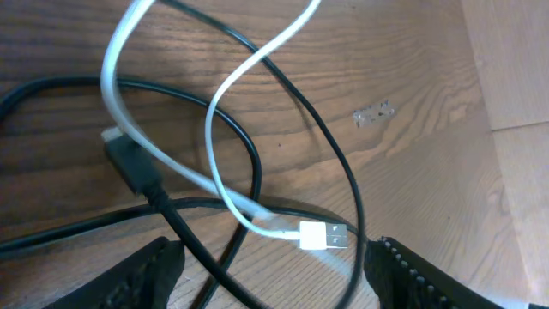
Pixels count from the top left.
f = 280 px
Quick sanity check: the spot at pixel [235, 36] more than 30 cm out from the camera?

No.

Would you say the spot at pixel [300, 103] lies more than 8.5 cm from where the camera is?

Yes.

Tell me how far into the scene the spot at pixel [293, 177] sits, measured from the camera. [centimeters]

Somewhere near 19.2 cm.

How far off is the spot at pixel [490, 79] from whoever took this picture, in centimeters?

That's 60.7 cm.

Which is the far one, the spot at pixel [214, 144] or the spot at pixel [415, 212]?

The spot at pixel [415, 212] is more distant.

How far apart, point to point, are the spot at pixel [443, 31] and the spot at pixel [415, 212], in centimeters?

Looks like 35.9 cm.

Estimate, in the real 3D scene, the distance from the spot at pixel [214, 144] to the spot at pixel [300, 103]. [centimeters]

Approximately 8.1 cm.

